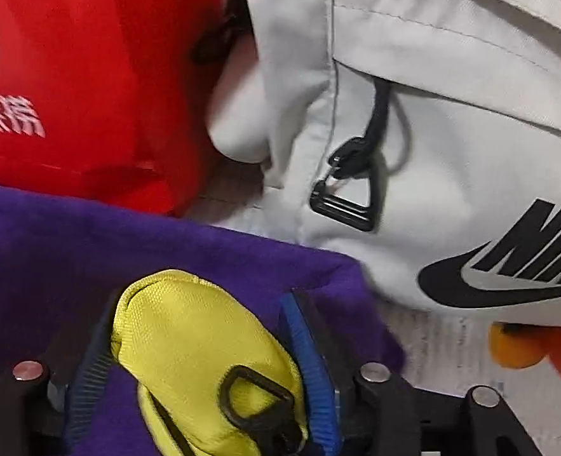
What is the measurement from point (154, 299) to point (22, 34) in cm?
13.8

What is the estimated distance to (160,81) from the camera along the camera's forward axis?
6.77 inches

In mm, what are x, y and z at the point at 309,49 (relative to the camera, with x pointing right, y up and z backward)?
(14, 72, -148)

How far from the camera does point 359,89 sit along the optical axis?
14.9cm

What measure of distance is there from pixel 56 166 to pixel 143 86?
0.09 m

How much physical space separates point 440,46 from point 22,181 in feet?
0.84

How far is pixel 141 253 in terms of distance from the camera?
0.690 ft

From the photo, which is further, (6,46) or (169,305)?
(6,46)

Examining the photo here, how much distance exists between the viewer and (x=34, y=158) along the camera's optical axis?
0.661ft

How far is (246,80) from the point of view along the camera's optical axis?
189 millimetres

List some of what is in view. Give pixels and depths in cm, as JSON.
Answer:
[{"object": "small yellow nylon pouch", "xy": [205, 360], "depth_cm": 9.3}]

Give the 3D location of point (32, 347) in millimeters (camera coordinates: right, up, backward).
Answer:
(-137, -72, -183)

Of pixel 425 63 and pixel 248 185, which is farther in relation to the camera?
pixel 248 185

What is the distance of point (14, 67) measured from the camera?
0.484 feet

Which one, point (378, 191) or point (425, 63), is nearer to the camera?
point (425, 63)

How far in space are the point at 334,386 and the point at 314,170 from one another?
0.12 m

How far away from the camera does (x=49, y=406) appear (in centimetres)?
6.1

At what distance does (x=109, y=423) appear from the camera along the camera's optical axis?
165mm
